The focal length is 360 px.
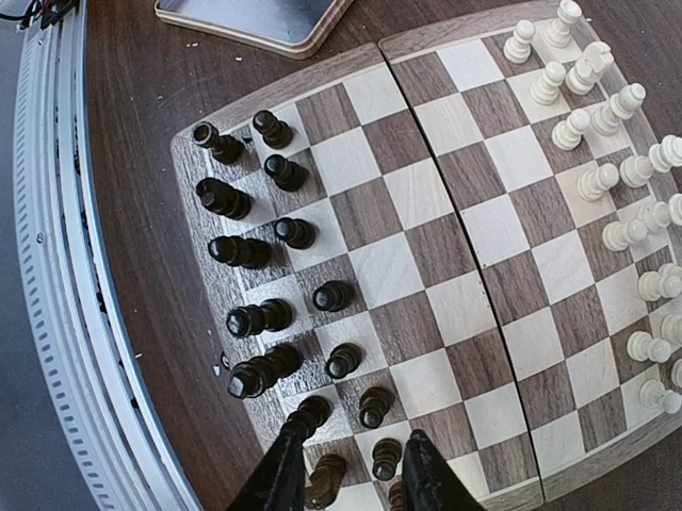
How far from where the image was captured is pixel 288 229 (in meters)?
0.161

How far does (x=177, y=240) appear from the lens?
0.228 meters

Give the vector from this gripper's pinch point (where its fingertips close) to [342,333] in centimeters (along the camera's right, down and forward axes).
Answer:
(-0.4, -1.4, 8.7)

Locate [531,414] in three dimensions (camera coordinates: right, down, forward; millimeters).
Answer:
(96, 84, 159)

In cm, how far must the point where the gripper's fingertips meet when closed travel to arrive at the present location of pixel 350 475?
10.5

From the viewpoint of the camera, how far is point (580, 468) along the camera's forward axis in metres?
0.149

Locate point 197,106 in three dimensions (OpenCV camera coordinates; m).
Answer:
(-0.109, -0.106, 0.234)

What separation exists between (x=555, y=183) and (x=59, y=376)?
0.401 meters

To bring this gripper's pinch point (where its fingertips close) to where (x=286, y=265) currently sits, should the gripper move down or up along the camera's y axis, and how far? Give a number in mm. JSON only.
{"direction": "up", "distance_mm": 48}

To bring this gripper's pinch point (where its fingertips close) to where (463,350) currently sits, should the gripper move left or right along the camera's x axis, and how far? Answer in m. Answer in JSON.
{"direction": "right", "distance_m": 0.056}

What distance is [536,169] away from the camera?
16.8cm

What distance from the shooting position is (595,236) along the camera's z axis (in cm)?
16.0

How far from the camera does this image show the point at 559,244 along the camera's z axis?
164 mm

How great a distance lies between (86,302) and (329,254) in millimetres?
213

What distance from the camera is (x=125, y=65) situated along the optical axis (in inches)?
10.05

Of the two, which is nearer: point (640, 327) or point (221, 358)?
point (640, 327)

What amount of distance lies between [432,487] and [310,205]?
0.148 m

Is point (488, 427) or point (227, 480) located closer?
point (488, 427)

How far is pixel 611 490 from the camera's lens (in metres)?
0.164

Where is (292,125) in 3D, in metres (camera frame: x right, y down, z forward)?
(-0.030, -0.071, 0.193)

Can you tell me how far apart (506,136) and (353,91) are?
87mm

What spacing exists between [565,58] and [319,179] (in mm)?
168

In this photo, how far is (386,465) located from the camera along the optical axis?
0.479ft

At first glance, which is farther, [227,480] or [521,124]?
[227,480]

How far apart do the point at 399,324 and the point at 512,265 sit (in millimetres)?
64
